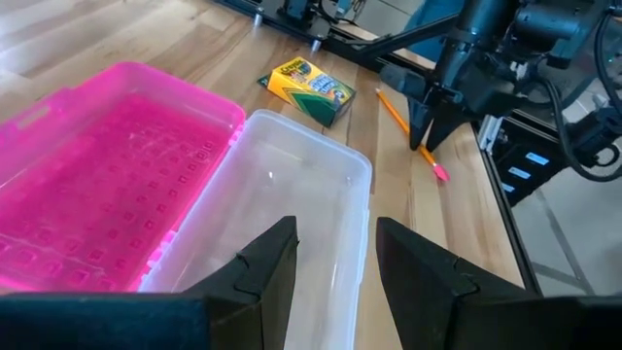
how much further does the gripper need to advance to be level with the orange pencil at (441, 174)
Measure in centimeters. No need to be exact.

Approx. 30 centimeters.

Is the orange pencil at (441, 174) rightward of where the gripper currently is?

yes

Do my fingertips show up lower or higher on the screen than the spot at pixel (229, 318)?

Higher.

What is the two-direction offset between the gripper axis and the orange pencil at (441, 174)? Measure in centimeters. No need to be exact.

Right: 16 centimeters; down: 8 centimeters.

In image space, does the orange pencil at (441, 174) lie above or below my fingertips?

Above.

